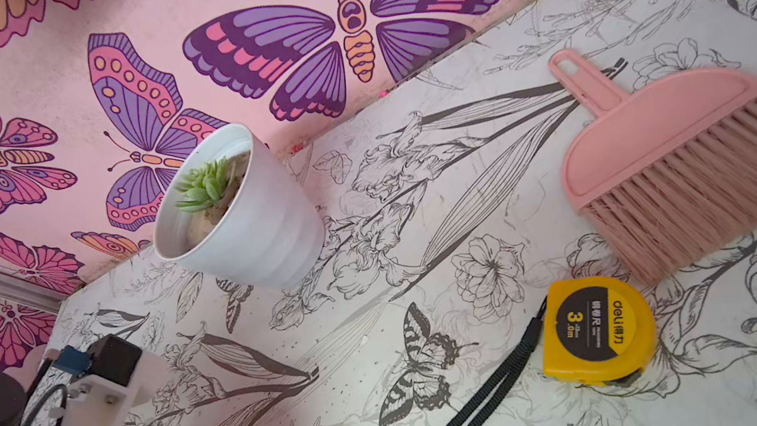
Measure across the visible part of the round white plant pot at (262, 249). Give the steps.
Physical size ≈ 11.2 cm
Edges: (224, 278), (266, 147)
Size in the image = √((266 - 224)² + (278 - 147)²) = 138 px
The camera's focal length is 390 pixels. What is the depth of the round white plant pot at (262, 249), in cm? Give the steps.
Depth = focal length × physical size / size in the image = 390 × 11.2 / 138 = 31.7 cm
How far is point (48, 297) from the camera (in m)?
0.785
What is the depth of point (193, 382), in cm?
43.3
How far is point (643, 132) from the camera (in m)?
0.254
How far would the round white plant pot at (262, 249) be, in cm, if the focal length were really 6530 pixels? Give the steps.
Depth = focal length × physical size / size in the image = 6530 × 11.2 / 138 = 530.0 cm
